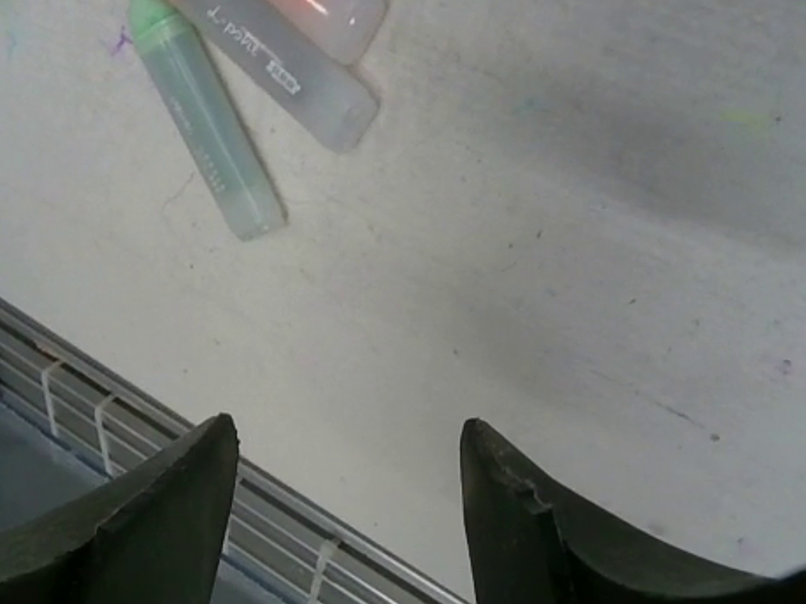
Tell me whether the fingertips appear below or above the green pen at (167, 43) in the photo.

In the photo, the fingertips are below the green pen at (167, 43).

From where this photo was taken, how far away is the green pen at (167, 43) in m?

The depth is 0.231 m.

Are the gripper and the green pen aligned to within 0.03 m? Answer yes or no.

No

